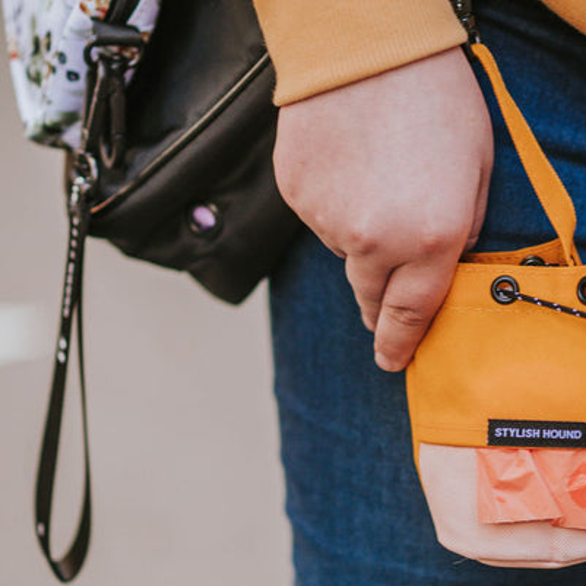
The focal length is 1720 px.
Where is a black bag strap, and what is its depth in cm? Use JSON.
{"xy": [59, 386], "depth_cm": 80.9}
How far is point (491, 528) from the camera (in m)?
0.684
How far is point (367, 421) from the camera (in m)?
0.734
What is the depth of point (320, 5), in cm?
64.6
